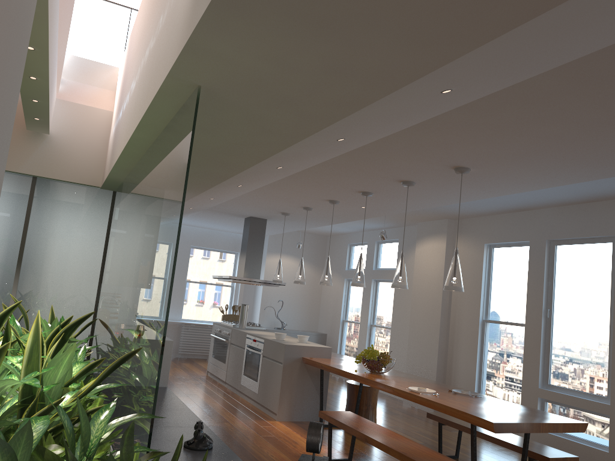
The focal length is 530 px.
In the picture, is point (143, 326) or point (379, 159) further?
point (379, 159)

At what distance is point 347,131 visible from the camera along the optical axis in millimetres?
3153

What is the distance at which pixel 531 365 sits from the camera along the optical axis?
609 cm

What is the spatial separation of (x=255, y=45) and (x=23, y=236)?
13.9 ft

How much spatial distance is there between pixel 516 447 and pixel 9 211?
16.6 feet

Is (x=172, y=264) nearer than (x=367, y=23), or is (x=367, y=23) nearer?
(x=367, y=23)

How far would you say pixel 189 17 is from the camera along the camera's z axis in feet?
6.80

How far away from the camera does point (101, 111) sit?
5.60 meters

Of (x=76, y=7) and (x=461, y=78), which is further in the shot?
(x=76, y=7)

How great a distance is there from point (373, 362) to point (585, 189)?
8.81 feet

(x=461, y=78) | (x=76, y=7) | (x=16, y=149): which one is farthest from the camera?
(x=76, y=7)

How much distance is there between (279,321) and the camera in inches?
416

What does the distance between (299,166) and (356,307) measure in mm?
5794

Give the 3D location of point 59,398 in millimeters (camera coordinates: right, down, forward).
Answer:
(-1367, 924, 2931)

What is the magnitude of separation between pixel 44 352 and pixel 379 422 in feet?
13.2

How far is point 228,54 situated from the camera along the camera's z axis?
2110 millimetres

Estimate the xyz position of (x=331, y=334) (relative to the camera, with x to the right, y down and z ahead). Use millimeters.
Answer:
(462, 2031, 10379)

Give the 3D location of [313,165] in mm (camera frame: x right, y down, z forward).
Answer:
(56, -574, 4695)

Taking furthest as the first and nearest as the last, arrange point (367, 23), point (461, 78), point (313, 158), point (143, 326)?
point (313, 158), point (143, 326), point (461, 78), point (367, 23)

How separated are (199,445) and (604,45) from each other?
299 centimetres

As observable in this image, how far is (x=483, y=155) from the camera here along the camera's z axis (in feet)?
12.8

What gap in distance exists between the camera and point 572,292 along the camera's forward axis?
5840 millimetres

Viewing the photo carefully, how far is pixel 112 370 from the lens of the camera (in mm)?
2429
